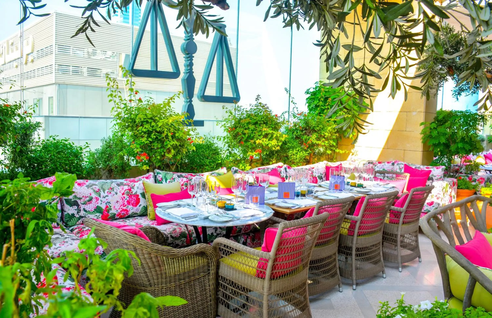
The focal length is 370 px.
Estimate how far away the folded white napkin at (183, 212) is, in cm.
310.9
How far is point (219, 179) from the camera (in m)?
4.418
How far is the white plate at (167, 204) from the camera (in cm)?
343.6
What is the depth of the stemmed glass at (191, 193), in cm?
332.0
